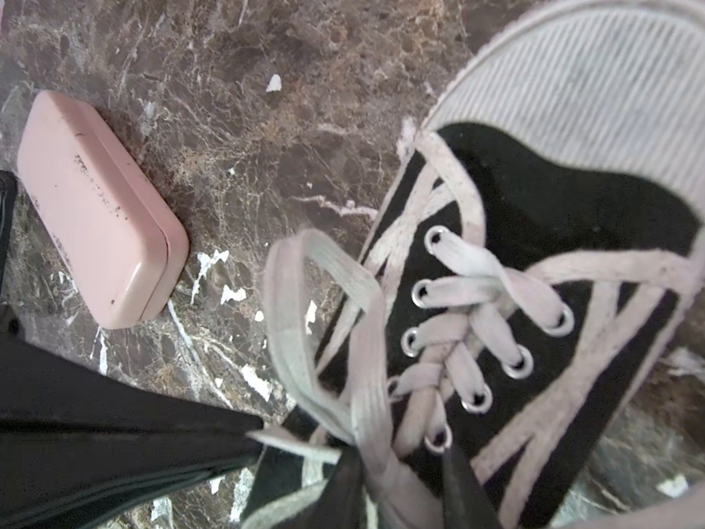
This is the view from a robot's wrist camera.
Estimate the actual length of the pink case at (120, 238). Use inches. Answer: 6.4 inches
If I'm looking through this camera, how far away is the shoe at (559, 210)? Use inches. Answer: 3.9 inches
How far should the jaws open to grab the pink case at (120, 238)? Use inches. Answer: 2.9 inches
